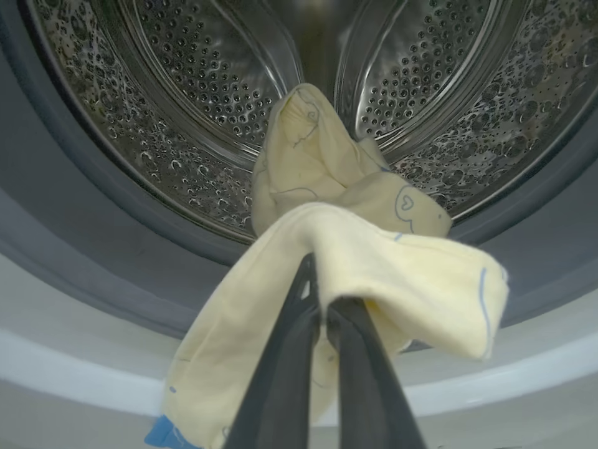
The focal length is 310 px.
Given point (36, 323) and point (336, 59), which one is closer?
point (36, 323)

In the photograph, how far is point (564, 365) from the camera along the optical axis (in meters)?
0.200

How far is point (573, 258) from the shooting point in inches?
5.78

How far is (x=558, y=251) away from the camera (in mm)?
154

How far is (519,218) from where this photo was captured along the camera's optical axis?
0.598 feet

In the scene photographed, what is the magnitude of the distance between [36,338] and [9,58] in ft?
0.480

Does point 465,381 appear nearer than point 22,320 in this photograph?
No

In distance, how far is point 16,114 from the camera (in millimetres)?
126

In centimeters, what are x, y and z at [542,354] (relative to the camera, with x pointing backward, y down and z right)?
(-20.4, 9.4, 17.6)

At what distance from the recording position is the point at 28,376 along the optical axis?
18.5 centimetres

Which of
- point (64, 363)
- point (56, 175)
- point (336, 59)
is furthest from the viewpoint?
point (336, 59)

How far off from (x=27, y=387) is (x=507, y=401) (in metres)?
0.326

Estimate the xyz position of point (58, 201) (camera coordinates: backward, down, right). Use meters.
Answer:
(-0.140, -0.010, -0.106)

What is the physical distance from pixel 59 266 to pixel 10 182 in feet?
0.128

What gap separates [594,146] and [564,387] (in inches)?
6.87

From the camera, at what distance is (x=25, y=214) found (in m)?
0.123

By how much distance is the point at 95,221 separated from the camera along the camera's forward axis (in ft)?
0.512
